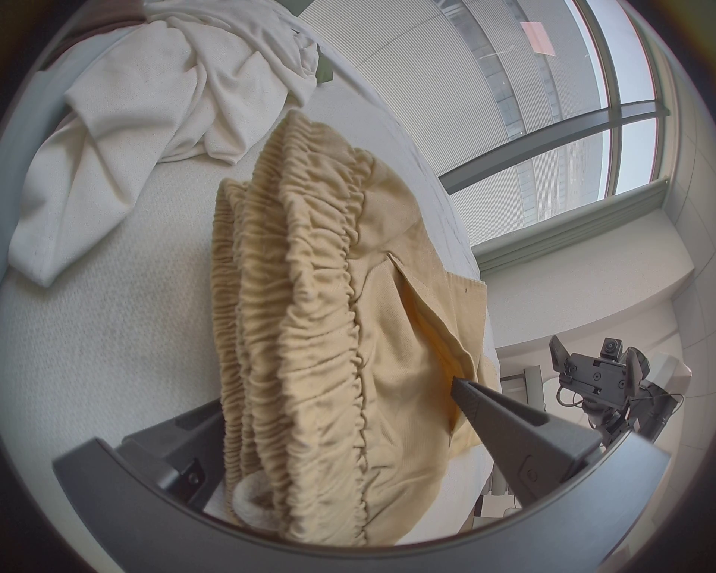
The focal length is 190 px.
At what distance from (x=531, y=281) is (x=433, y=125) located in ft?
5.32

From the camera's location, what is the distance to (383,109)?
441 millimetres

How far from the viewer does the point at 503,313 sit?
5.199 ft

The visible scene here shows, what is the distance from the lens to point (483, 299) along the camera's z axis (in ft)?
1.04

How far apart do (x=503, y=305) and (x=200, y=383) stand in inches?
84.33

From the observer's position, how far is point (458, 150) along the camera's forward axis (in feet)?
3.40

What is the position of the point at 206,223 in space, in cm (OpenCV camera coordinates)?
(-6.4, -2.7, 6.7)

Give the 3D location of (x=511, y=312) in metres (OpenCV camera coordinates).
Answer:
(1.461, 0.236, 1.536)

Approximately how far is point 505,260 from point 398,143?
5.852 ft

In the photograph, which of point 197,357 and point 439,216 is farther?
point 439,216

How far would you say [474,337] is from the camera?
277mm

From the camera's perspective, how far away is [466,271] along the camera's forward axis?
54.4cm

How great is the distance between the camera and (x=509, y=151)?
0.90 metres

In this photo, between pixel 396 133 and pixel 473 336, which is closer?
pixel 473 336

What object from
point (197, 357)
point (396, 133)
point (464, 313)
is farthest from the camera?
point (396, 133)

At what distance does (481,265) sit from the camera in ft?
5.50

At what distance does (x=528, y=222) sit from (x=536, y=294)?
0.67 meters

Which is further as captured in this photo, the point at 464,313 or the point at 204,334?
the point at 464,313

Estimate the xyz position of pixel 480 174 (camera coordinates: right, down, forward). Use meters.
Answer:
(0.816, -0.751, 1.045)

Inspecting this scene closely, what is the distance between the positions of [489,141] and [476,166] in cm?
19.9

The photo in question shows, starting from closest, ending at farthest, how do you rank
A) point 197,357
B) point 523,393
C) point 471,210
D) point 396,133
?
point 197,357
point 396,133
point 471,210
point 523,393

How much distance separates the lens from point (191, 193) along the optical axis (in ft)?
0.20

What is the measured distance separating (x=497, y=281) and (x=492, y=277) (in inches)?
2.68
